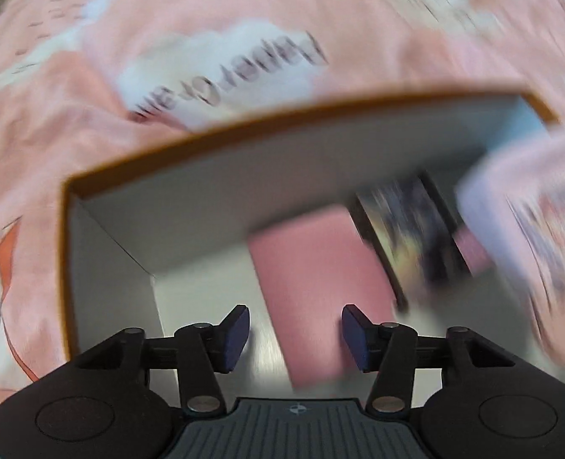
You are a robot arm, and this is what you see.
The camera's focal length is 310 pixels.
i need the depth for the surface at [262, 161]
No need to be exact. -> 0.16 metres
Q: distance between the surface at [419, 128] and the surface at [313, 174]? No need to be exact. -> 0.07 metres
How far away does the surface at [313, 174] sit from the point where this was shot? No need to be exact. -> 0.18 metres
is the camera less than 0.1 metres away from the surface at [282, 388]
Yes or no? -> no
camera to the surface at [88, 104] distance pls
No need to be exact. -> 0.22 metres
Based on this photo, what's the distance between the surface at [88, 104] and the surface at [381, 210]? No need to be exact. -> 0.26 metres
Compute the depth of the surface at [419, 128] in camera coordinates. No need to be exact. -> 0.18 metres
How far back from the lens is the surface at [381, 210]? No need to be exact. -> 0.21 metres
